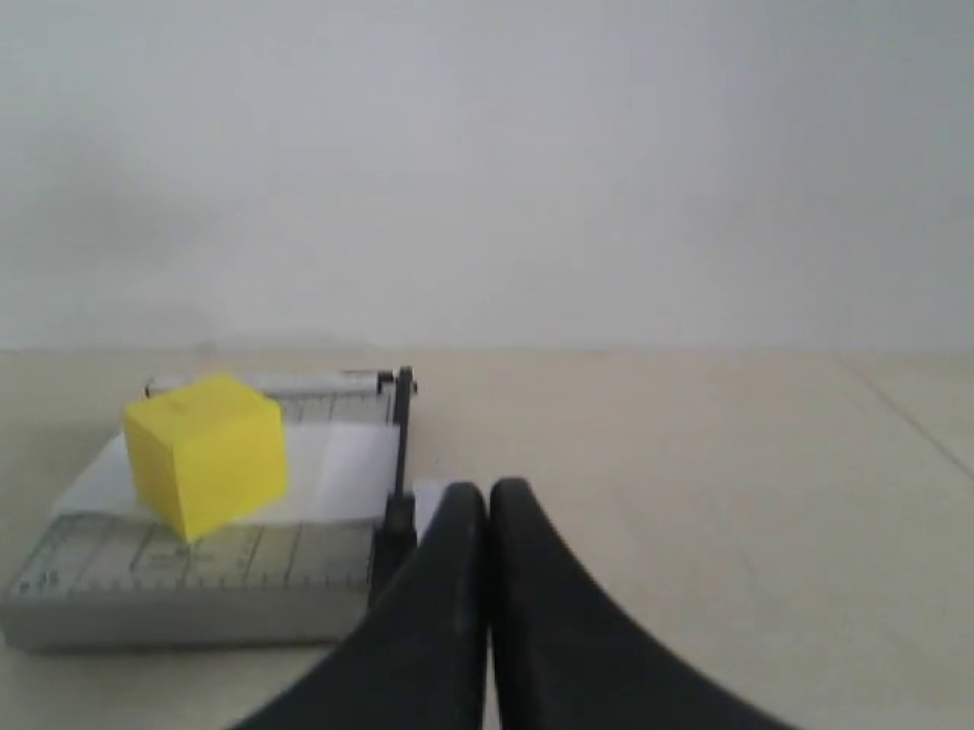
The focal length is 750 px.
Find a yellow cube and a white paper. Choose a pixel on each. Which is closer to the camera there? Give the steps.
Yellow cube: at (204, 441), depth ≈ 37.8 cm
White paper: at (340, 463), depth ≈ 45.8 cm
Comparison: 37.8 < 45.8
Closer to the camera: yellow cube
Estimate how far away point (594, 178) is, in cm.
62.9
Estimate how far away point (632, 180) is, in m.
0.631
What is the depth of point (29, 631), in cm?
35.8
